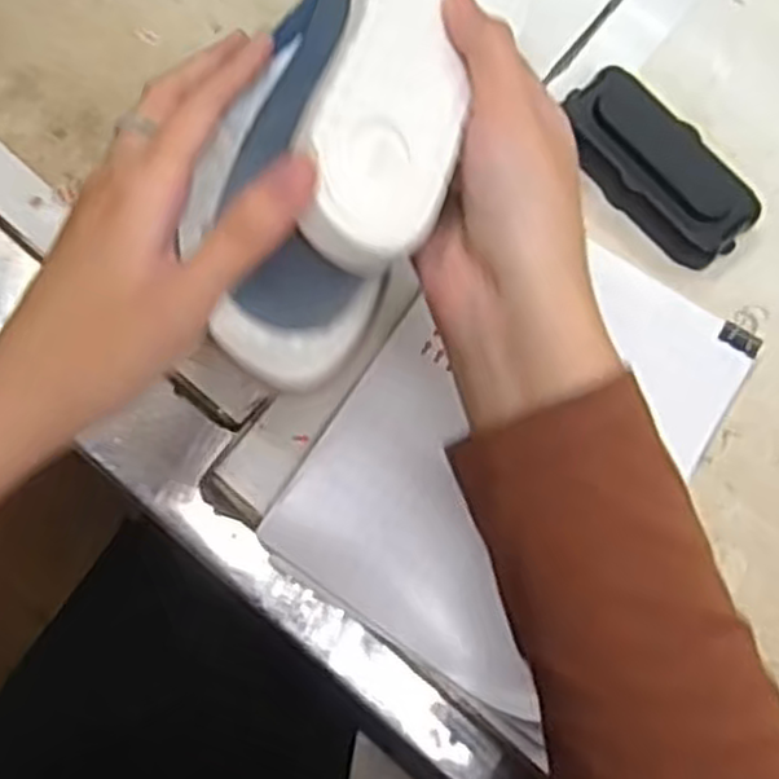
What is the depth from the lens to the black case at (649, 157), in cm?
48.4
